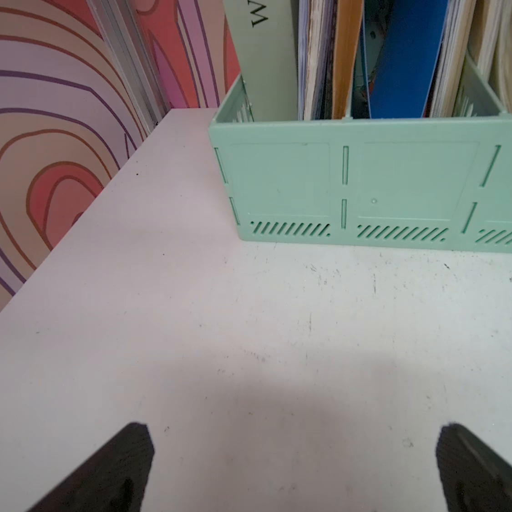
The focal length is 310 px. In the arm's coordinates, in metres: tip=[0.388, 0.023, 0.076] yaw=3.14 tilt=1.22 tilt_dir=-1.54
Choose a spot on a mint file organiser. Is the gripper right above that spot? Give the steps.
Mint file organiser: at (422, 188)
Where the gripper would land: (304, 484)
Error right in the picture ≈ 0.080 m
Error up in the picture ≈ 0.133 m
Picture right, in the arm's axes = (cos(yaw), sin(yaw)) = (cos(3.14), sin(3.14)) = (-1.000, 0.002)
Picture up, in the arm's axes = (-sin(yaw), cos(yaw)) = (-0.002, -1.000)
Move = error right · picture right + error up · picture up = 0.080 · (-1.000, 0.002) + 0.133 · (-0.002, -1.000) = (-0.080, -0.133) m
Target = tip + move = (0.388, 0.023) + (-0.080, -0.133) = (0.308, -0.110) m
Distance to move = √((-0.080)² + (-0.133)²) = 0.155 m
Lined up (within 0.02 m)? 0.155 ≥ 0.02, so no
